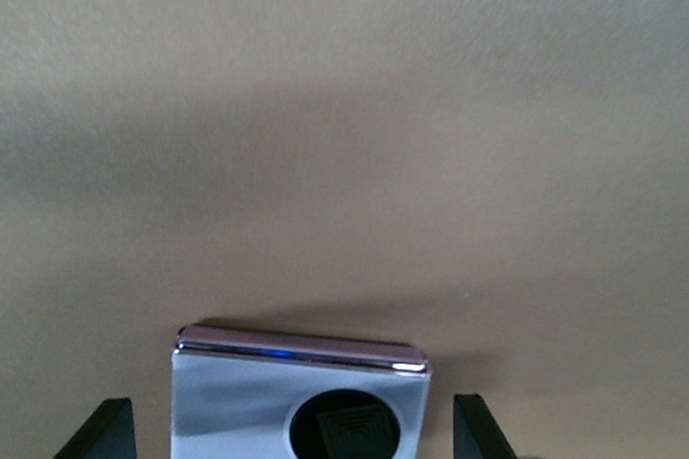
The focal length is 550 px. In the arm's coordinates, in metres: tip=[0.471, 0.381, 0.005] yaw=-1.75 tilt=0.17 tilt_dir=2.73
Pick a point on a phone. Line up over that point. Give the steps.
Phone: at (296, 427)
Spot straight below the gripper: (294, 406)
Gap right in the image ≈ 0.002 m
Gap up in the image ≈ 0.002 m
Image right, in the arm's axes = (cos(yaw), sin(yaw)) = (cos(-1.75), sin(-1.75)) = (-0.178, -0.984)
Image up, in the arm's axes = (-sin(yaw), cos(yaw)) = (0.984, -0.178)
Move = gap right · image right + gap up · image up = 0.002 · (-0.178, -0.984) + 0.002 · (0.984, -0.178) = (0.002, -0.002) m
Goal = tip + move = (0.471, 0.381) + (0.002, -0.002) = (0.473, 0.379) m
Distance to move = √(0.002² + (-0.002)²) = 0.003 m
Lined up before moving (within 0.02 m)? 0.003 < 0.02, so yes
